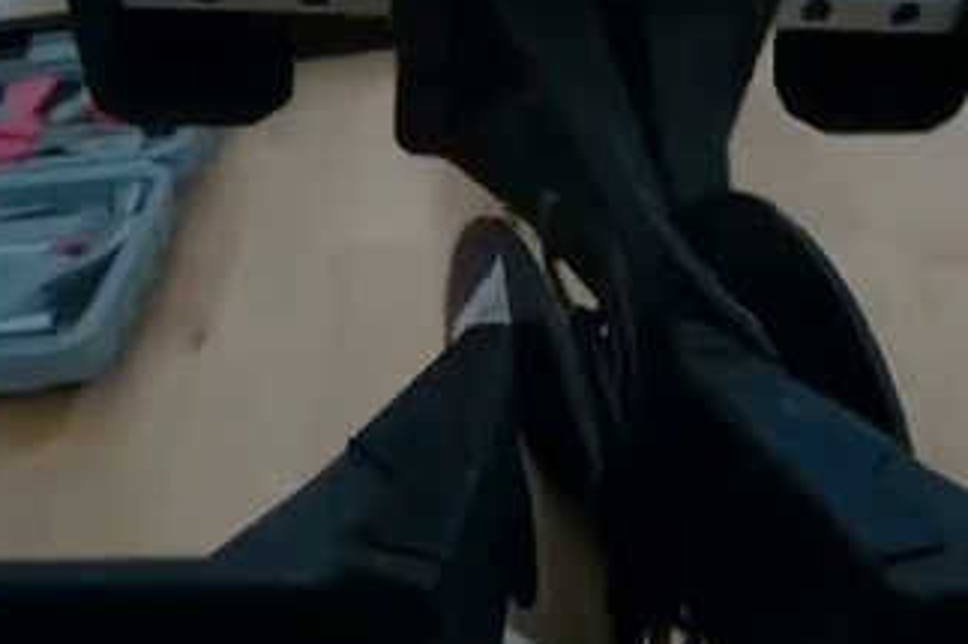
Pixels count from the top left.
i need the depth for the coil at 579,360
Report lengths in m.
0.109
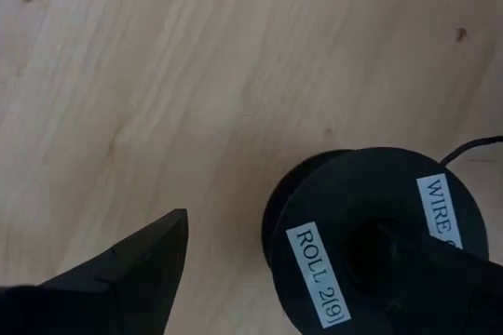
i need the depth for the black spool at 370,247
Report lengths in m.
0.091
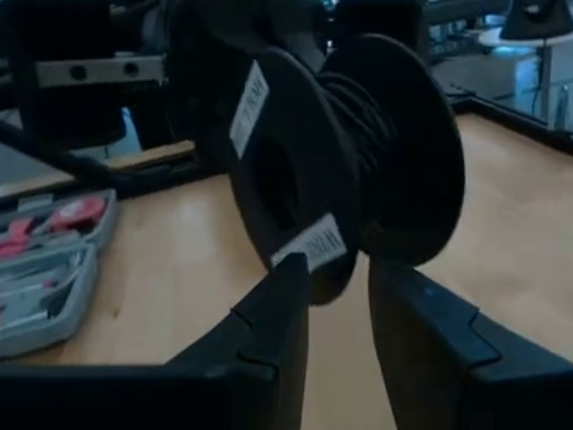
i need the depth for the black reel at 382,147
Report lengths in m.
0.138
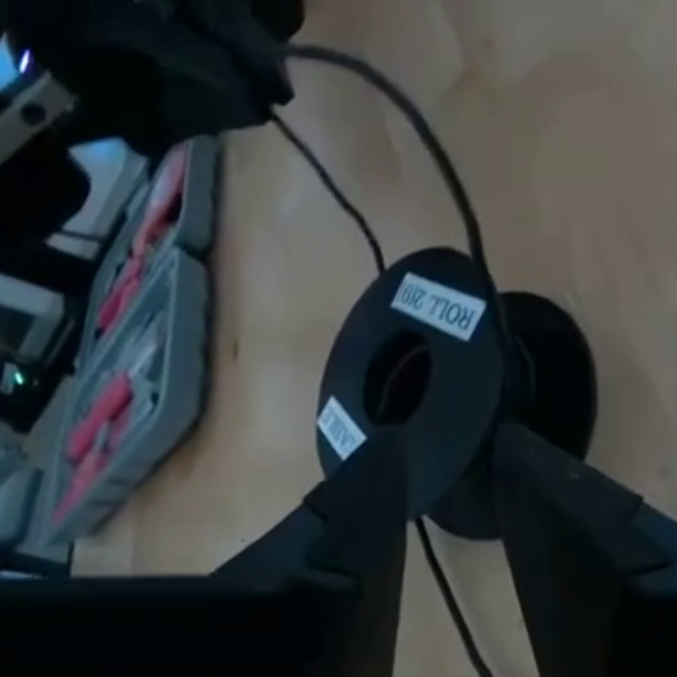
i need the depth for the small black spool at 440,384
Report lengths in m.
0.135
